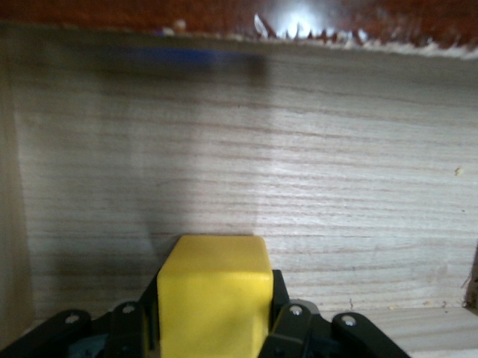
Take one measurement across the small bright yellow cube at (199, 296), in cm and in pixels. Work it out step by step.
Actual span: about 4.8 cm
Edges: (158, 296), (271, 296)
Span in pixels = 271 - 158 = 113 px
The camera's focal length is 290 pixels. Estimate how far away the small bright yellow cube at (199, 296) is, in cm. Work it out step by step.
Distance from the camera = focal length * actual span / span in pixels = 290 * 4.8 / 113 = 12.3 cm
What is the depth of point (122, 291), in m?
0.18
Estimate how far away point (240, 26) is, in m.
0.08
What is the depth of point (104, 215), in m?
0.17
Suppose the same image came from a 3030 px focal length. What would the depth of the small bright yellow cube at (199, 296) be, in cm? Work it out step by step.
Distance from the camera = focal length * actual span / span in pixels = 3030 * 4.8 / 113 = 128.7 cm
